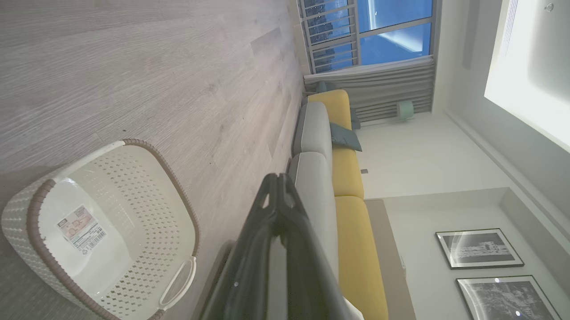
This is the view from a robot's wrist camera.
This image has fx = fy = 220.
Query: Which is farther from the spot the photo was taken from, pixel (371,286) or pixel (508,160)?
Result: pixel (508,160)
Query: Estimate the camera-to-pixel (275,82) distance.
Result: approximately 2.02 meters
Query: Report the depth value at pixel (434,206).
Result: approximately 2.58 meters
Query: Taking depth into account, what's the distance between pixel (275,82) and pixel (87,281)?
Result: approximately 1.89 meters
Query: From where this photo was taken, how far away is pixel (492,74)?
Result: approximately 2.72 meters
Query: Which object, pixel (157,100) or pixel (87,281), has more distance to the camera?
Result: pixel (157,100)
